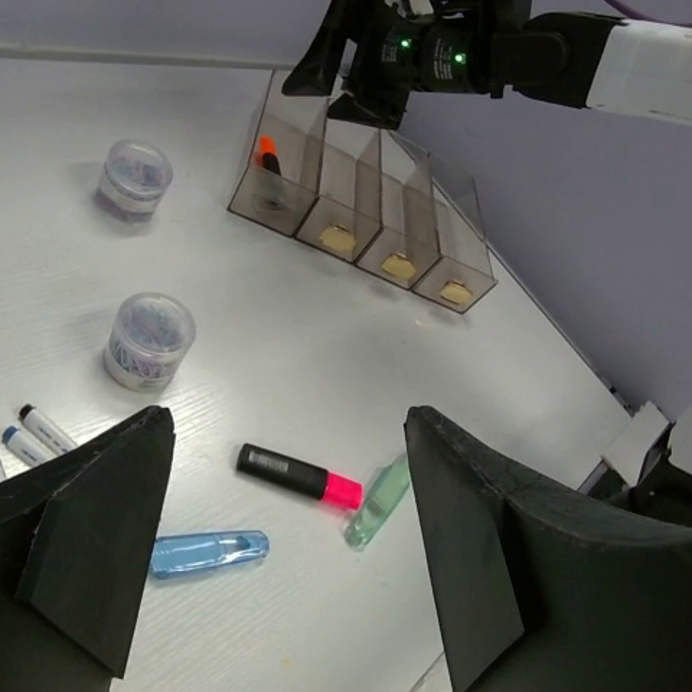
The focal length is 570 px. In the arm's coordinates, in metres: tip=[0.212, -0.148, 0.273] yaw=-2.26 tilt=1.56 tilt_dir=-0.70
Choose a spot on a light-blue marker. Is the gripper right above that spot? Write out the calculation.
Light-blue marker: pixel (211, 552)
Spot straight below the gripper: (101, 628)
Gap right in the picture ≈ 0.061 m
Gap up in the picture ≈ 0.053 m
Picture right, in the arm's axes = (cos(yaw), sin(yaw)) = (cos(-2.26), sin(-2.26)) = (-0.636, -0.772)
Picture up, in the arm's axes = (-sin(yaw), cos(yaw)) = (0.772, -0.636)
Move = gap right · picture right + gap up · picture up = 0.061 · (-0.636, -0.772) + 0.053 · (0.772, -0.636) = (0.002, -0.081) m
Target = tip + move = (0.212, -0.148) + (0.002, -0.081) = (0.214, -0.229) m
Distance to move = √(0.002² + (-0.081)²) = 0.081 m
Lined up (within 0.02 m)? 0.081 ≥ 0.02, so no
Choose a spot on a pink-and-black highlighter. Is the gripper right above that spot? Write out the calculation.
Pink-and-black highlighter: pixel (299, 475)
Spot straight below the gripper: (101, 628)
Gap right in the picture ≈ 0.124 m
Gap up in the picture ≈ 0.123 m
Picture right, in the arm's axes = (cos(yaw), sin(yaw)) = (cos(-2.26), sin(-2.26)) = (-0.636, -0.772)
Picture up, in the arm's axes = (-sin(yaw), cos(yaw)) = (0.772, -0.636)
Move = gap right · picture right + gap up · picture up = 0.124 · (-0.636, -0.772) + 0.123 · (0.772, -0.636) = (0.016, -0.174) m
Target = tip + move = (0.212, -0.148) + (0.016, -0.174) = (0.228, -0.322) m
Distance to move = √(0.016² + (-0.174)²) = 0.175 m
Lined up (within 0.02 m)? 0.175 ≥ 0.02, so no
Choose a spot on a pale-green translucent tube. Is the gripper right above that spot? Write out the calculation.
Pale-green translucent tube: pixel (378, 500)
Spot straight below the gripper: (101, 628)
Gap right in the picture ≈ 0.204 m
Gap up in the picture ≈ 0.120 m
Picture right, in the arm's axes = (cos(yaw), sin(yaw)) = (cos(-2.26), sin(-2.26)) = (-0.636, -0.772)
Picture up, in the arm's axes = (-sin(yaw), cos(yaw)) = (0.772, -0.636)
Move = gap right · picture right + gap up · picture up = 0.204 · (-0.636, -0.772) + 0.120 · (0.772, -0.636) = (-0.037, -0.234) m
Target = tip + move = (0.212, -0.148) + (-0.037, -0.234) = (0.175, -0.382) m
Distance to move = √((-0.037)² + (-0.234)²) = 0.237 m
Lined up (within 0.02 m)? 0.237 ≥ 0.02, so no
